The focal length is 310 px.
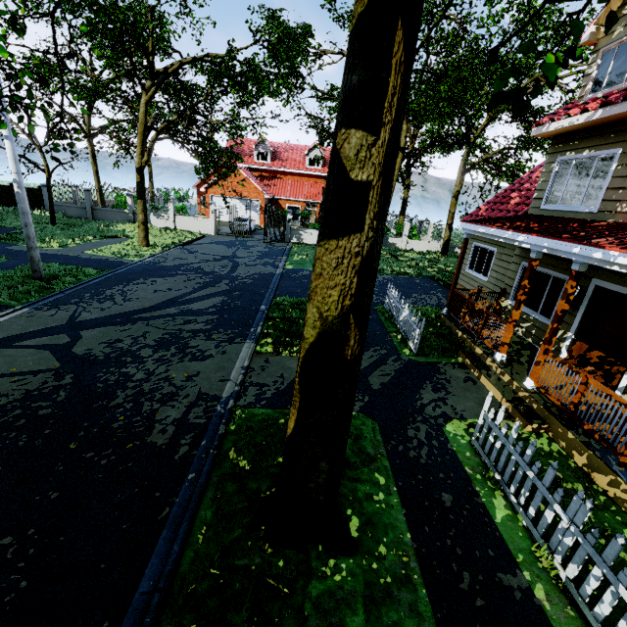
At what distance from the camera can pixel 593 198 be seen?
777 cm

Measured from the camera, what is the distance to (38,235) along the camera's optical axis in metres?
17.6

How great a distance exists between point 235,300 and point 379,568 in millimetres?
9651

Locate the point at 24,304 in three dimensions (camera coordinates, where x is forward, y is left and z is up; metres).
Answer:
(9.62, 8.88, 0.29)

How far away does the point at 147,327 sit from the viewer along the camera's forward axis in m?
8.93

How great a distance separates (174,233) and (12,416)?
21344 mm

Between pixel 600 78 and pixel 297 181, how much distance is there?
106ft

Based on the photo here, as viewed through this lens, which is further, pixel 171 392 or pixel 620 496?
pixel 171 392

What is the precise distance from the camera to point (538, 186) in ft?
31.5

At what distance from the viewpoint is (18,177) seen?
10.1 m

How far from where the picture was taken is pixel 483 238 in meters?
13.9

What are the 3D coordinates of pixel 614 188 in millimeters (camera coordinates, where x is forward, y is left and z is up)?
(7191, -6910, 2865)

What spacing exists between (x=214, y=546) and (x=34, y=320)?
336 inches

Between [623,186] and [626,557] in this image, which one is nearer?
[626,557]

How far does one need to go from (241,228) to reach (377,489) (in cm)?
2467

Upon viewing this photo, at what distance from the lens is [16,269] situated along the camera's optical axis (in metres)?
11.9

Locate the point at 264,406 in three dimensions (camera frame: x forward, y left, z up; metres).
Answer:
(6.21, 0.98, -1.84)

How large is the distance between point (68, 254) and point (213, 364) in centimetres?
1276

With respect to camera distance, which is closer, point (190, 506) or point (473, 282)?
point (190, 506)

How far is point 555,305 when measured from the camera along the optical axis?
28.2 ft

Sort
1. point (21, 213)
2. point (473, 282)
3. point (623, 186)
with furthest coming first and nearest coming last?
point (473, 282), point (21, 213), point (623, 186)

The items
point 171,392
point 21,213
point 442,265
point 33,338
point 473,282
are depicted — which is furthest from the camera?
point 442,265

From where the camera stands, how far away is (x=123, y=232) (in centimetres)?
2144
